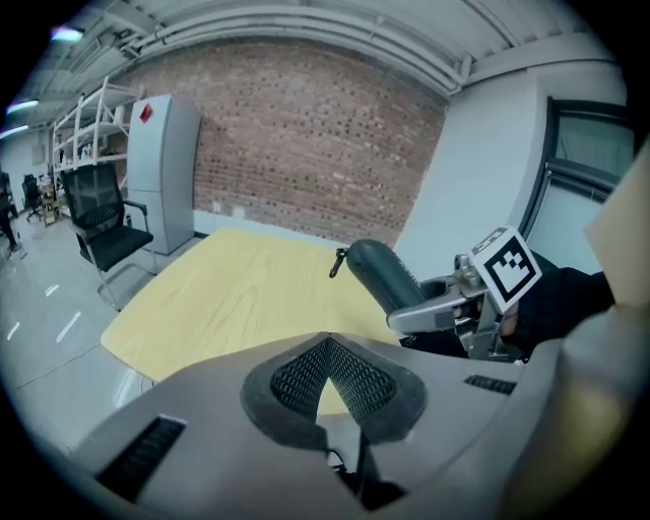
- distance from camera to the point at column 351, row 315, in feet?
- 1.1 feet
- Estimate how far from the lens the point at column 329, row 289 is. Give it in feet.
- 1.4 feet
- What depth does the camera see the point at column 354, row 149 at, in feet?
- 4.5 feet
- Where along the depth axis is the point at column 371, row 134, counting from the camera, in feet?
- 4.2 feet
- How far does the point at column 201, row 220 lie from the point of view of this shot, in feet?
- 5.1 feet
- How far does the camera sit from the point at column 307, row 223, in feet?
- 5.7 feet
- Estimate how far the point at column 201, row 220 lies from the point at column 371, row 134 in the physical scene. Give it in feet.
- 7.1 feet
